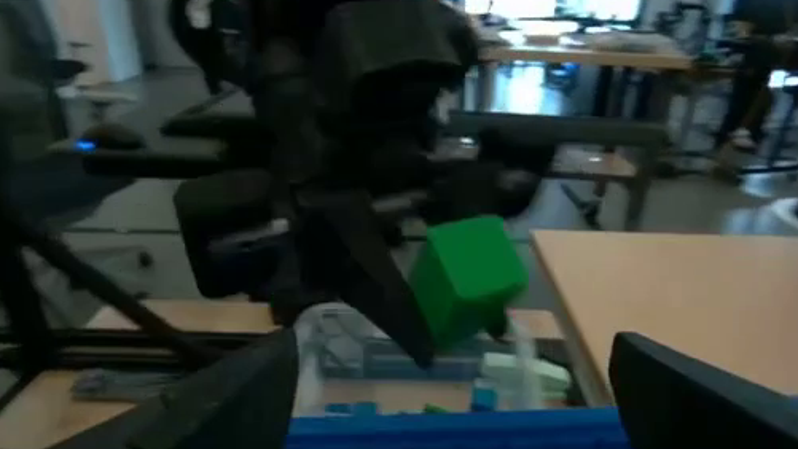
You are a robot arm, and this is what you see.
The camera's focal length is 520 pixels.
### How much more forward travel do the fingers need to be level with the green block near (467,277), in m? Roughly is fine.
0.07 meters

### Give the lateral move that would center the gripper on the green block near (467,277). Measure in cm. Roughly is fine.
1 centimeter to the right

